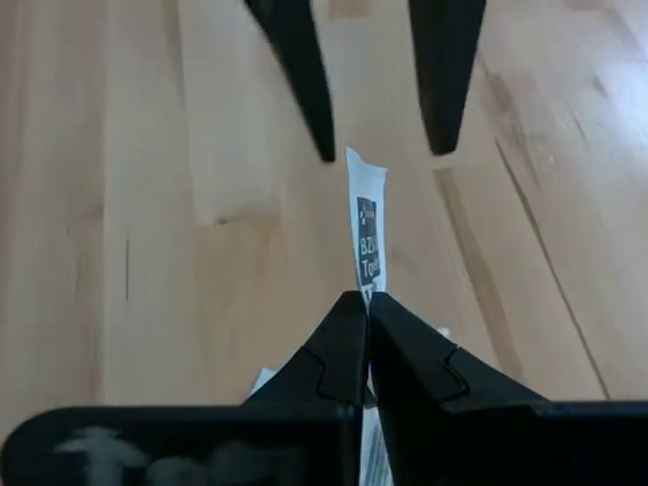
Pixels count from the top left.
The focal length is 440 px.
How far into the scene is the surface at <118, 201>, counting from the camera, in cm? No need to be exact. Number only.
23
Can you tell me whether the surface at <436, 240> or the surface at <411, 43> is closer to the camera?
surface at <436, 240>
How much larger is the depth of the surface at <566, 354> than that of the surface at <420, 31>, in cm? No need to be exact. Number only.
8
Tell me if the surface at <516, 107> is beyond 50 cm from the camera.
nope
